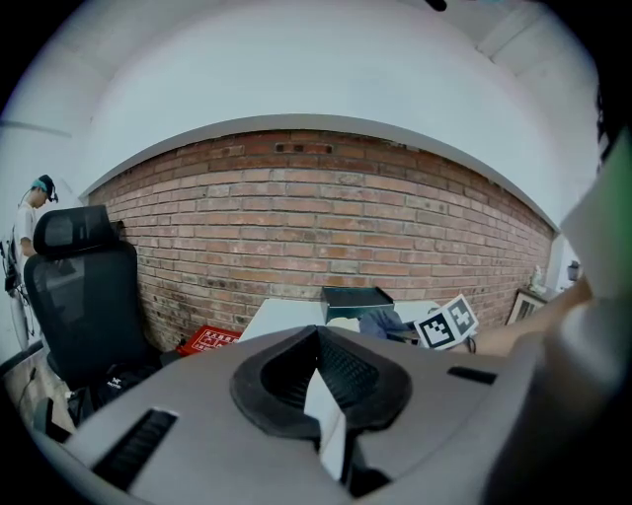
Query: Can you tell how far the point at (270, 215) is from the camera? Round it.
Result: roughly 57 centimeters
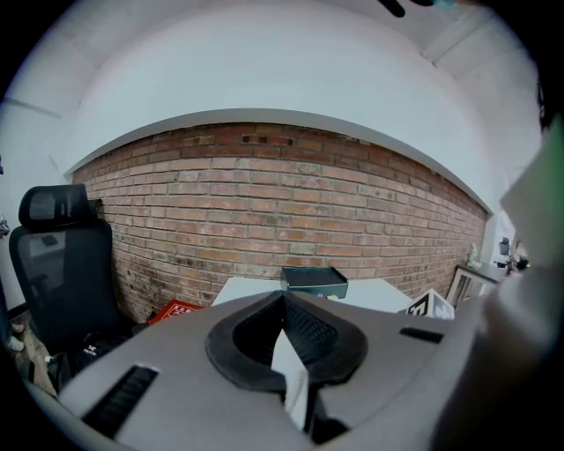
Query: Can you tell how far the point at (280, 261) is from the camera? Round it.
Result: roughly 59 centimeters
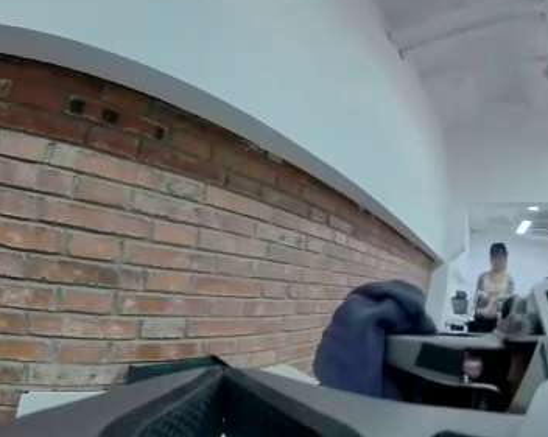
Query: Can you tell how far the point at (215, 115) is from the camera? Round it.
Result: roughly 54 centimeters
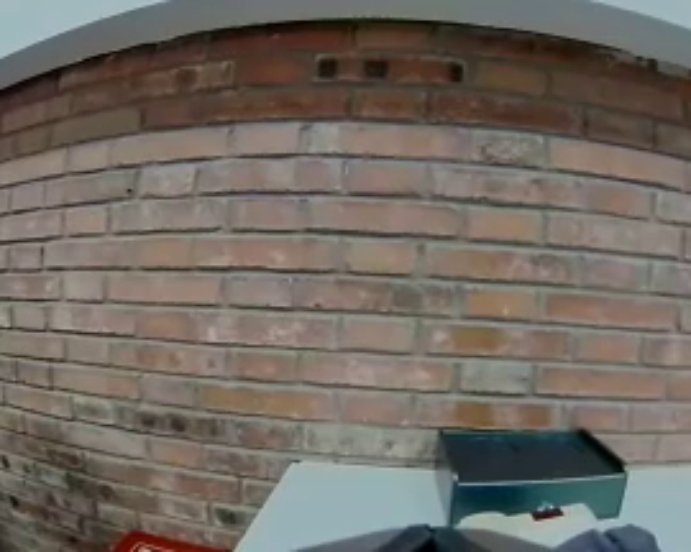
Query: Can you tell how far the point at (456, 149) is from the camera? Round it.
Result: roughly 55 centimeters
